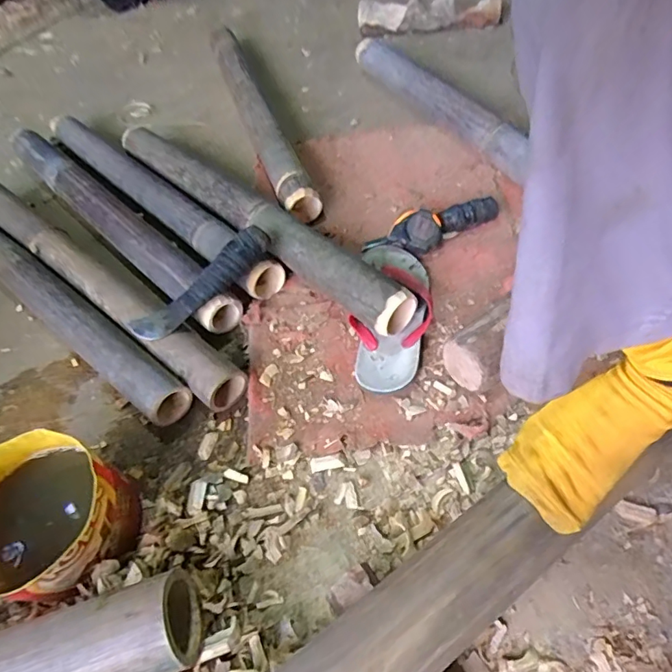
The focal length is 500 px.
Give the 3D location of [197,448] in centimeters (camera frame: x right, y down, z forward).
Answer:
(-16.2, 13.2, 58.4)

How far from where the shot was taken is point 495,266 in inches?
25.93

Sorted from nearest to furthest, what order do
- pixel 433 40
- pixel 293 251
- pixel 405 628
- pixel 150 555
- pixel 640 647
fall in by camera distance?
pixel 405 628 < pixel 640 647 < pixel 150 555 < pixel 293 251 < pixel 433 40

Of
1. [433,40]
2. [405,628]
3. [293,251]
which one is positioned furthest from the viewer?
[433,40]

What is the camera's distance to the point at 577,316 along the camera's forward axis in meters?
0.261

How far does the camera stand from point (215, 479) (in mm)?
552

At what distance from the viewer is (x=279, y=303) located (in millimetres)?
674

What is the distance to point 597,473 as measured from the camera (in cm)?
39.0

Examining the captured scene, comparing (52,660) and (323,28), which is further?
(323,28)

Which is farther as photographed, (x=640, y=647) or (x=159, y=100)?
(x=159, y=100)

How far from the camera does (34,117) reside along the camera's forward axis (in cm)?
109.5

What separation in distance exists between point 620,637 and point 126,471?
530mm

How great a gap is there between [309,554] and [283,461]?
10.3 centimetres

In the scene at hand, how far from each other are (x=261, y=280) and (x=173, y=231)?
7.53 inches

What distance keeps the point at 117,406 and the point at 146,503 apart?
0.142m

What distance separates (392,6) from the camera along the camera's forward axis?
1.016m

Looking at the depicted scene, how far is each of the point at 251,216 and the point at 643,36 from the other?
58.2 cm

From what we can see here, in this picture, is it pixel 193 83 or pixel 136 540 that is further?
pixel 193 83

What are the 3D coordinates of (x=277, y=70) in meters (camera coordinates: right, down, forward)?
(-0.114, -0.527, 1.008)

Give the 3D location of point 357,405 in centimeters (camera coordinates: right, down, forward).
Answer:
(2.5, 8.1, 57.9)

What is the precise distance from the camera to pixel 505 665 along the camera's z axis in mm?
421

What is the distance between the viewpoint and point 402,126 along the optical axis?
84.5cm

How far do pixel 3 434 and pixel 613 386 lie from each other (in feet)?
2.258
